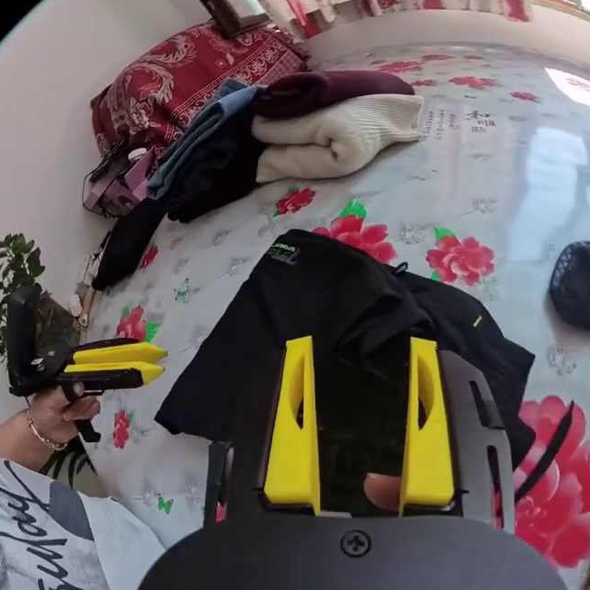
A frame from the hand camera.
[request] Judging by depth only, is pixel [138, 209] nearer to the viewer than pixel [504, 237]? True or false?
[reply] False.
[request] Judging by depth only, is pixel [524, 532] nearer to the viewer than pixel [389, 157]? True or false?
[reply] True.
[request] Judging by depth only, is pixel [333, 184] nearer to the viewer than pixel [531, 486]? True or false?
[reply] False.
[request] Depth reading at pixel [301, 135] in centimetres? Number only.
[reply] 42.0
